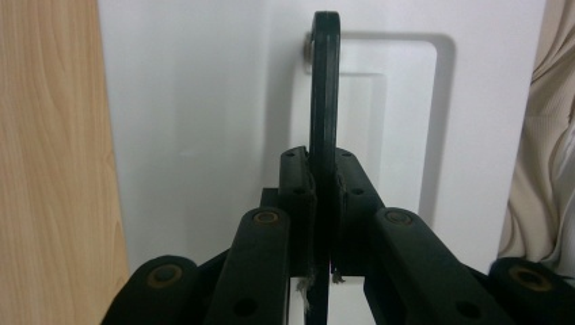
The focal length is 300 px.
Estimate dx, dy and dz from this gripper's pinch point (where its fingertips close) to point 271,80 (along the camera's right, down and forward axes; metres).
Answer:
(-0.016, -0.044, 0.016)

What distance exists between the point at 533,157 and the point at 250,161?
14.12 inches

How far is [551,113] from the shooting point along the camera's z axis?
31.7cm

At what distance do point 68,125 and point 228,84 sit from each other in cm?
29.4

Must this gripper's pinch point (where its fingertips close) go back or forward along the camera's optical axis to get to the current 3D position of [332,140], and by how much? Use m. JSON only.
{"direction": "back", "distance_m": 0.030}

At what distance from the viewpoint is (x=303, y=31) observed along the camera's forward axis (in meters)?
0.12

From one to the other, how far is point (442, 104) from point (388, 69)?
0.03 m

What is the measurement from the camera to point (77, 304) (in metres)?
0.37

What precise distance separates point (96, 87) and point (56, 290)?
0.26m

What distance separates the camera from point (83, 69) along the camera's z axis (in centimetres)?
31.2

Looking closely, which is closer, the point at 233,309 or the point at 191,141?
the point at 233,309

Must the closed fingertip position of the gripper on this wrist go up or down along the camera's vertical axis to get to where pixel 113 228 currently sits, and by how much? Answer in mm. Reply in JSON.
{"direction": "down", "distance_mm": 70}

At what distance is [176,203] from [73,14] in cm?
28.6

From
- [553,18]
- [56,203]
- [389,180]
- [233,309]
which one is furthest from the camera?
[56,203]

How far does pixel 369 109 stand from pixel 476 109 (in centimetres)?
4.9

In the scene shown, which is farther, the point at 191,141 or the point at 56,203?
the point at 56,203

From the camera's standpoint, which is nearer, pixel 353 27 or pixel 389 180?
pixel 353 27

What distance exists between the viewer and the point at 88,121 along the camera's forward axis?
32.4 centimetres

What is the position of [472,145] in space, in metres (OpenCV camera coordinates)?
(0.088, -0.008, 0.139)

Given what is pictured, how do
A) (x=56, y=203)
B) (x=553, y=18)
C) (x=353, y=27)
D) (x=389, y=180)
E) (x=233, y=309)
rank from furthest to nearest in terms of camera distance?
(x=56, y=203)
(x=553, y=18)
(x=389, y=180)
(x=353, y=27)
(x=233, y=309)

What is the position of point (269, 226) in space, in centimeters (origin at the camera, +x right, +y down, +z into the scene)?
(-0.4, 1.5, 6.9)

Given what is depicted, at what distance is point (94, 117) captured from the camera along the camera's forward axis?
1.057 ft

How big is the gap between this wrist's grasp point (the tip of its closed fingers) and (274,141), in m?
0.04

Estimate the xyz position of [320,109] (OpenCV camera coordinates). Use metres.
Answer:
(0.009, -0.015, 0.082)

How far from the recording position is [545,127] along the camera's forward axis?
1.053 feet

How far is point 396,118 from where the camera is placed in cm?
13.5

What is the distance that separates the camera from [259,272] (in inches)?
2.15
